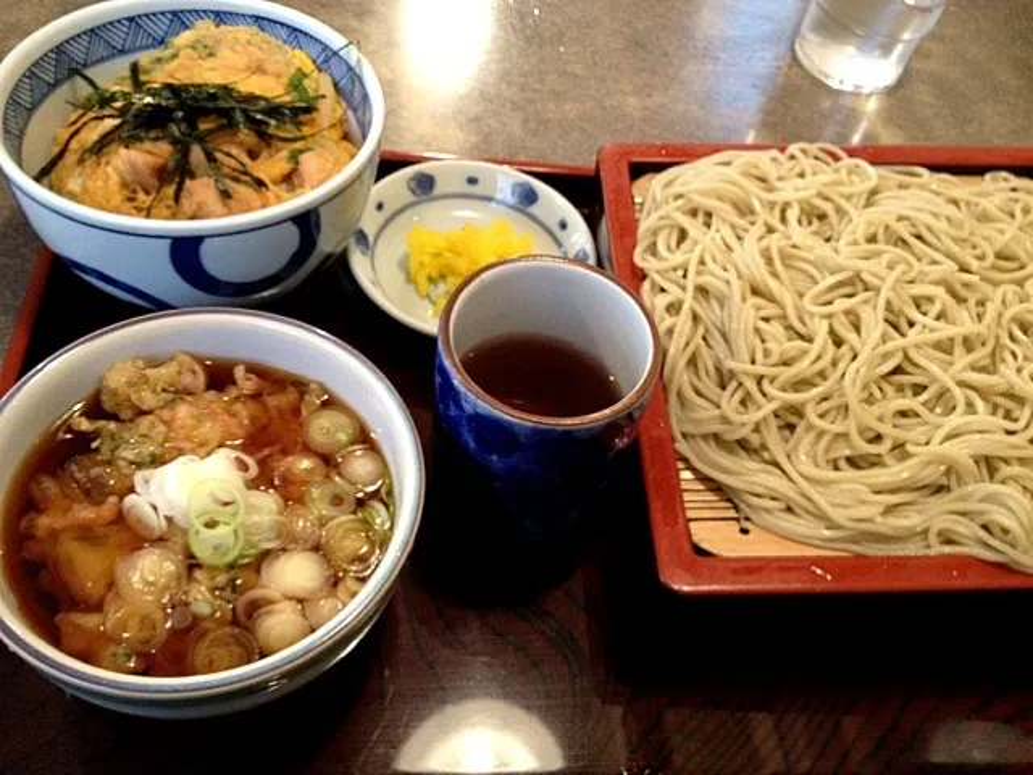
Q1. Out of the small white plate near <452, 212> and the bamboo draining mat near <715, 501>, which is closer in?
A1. The bamboo draining mat

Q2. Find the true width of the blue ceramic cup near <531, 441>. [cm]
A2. Approx. 7.2 cm

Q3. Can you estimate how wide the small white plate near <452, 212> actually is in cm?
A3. Approx. 9.6 cm

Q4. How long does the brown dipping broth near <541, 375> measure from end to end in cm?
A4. Approx. 5.8 cm

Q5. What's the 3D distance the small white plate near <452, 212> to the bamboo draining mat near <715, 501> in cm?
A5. Approx. 18.7 cm

